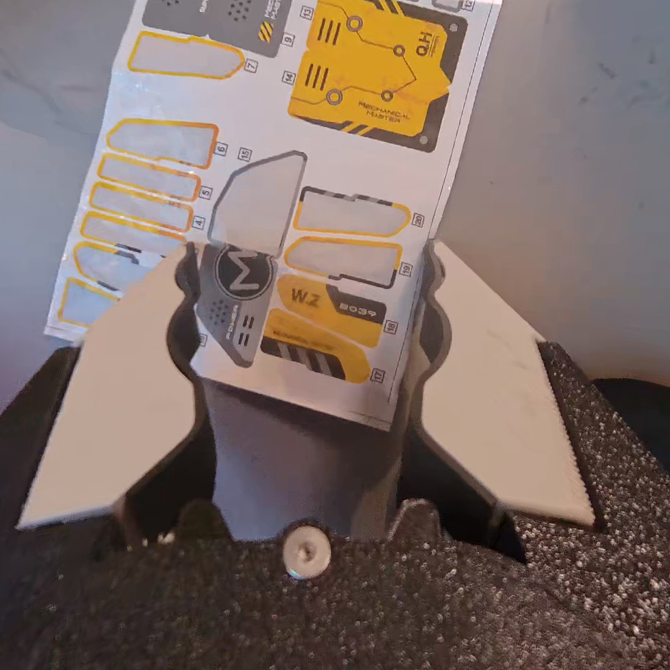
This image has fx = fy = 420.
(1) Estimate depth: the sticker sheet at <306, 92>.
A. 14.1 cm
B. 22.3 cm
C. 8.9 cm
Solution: A. 14.1 cm
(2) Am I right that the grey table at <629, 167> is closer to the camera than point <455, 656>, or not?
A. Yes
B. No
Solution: B. No
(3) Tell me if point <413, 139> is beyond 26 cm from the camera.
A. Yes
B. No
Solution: B. No
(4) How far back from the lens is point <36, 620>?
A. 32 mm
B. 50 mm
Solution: B. 50 mm
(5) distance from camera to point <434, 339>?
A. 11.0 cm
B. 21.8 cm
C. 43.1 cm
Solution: A. 11.0 cm
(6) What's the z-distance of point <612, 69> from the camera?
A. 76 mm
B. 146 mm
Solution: B. 146 mm
